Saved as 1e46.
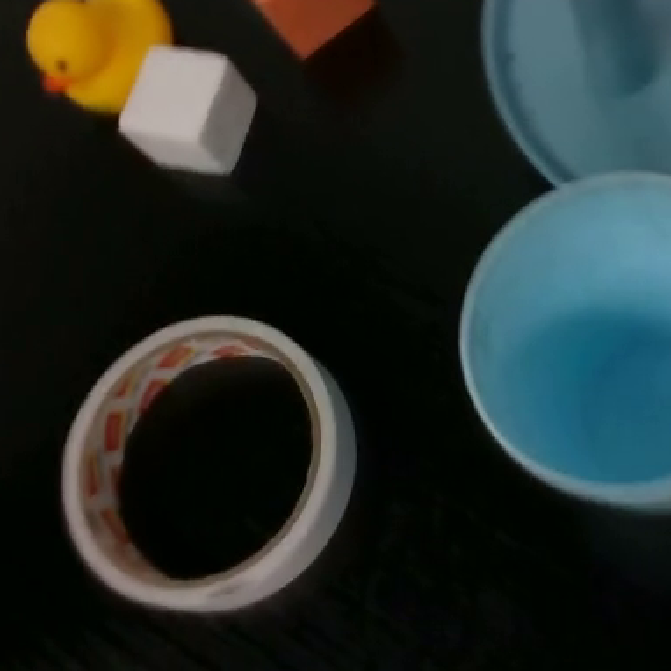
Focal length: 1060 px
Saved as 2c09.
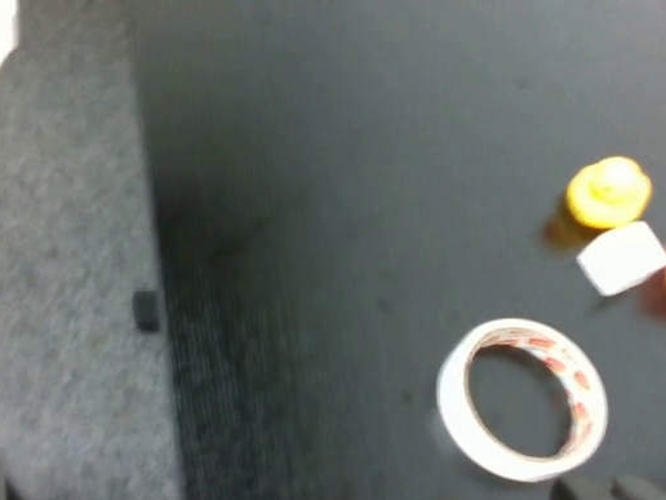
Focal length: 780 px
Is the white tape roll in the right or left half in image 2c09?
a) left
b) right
b
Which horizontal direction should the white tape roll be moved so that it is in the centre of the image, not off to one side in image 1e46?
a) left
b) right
b
